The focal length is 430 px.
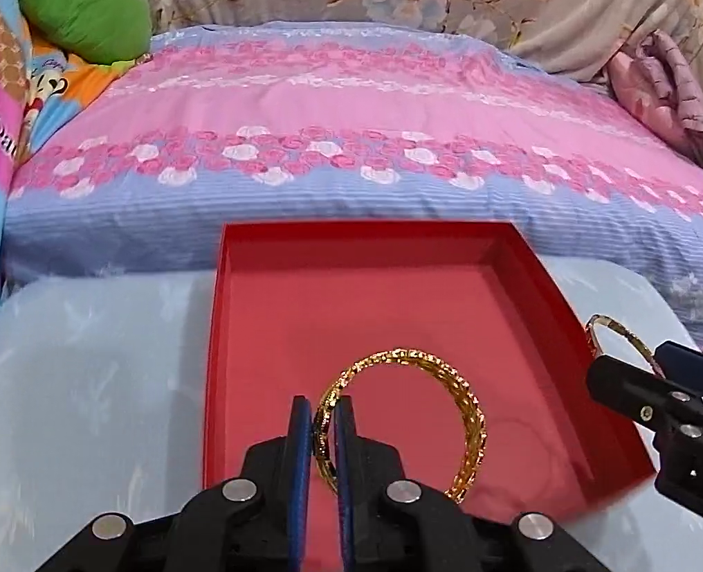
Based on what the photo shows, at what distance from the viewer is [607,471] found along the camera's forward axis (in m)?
0.219

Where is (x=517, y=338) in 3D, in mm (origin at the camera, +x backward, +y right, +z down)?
(-316, 131, 40)

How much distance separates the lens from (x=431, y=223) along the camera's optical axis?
0.337m

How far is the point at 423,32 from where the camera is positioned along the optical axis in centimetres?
95.6

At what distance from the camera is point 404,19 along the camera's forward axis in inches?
37.79

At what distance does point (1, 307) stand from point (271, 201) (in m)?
0.269

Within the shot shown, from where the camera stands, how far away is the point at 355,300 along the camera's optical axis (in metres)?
0.327

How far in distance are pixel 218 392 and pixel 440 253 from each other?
0.218 meters

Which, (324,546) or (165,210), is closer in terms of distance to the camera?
(324,546)

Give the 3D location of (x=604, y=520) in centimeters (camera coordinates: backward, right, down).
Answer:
(-20.6, 16.5, 14.6)

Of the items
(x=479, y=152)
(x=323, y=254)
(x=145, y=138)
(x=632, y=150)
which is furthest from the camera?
(x=632, y=150)

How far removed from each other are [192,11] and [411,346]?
1007 mm

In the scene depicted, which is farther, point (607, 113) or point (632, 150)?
point (607, 113)

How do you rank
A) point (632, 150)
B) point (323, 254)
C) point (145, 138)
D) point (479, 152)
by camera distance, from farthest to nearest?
1. point (632, 150)
2. point (479, 152)
3. point (145, 138)
4. point (323, 254)

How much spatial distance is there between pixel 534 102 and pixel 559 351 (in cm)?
67.1

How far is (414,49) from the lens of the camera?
87.2 centimetres

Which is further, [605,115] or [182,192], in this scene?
[605,115]

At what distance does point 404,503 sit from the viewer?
69mm

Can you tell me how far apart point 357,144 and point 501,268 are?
21.4 centimetres

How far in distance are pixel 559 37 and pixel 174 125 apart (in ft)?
3.460

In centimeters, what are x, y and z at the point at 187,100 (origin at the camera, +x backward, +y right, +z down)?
(-52.5, -22.6, -26.3)

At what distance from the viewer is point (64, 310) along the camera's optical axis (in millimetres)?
288

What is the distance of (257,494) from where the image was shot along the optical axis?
0.069 meters
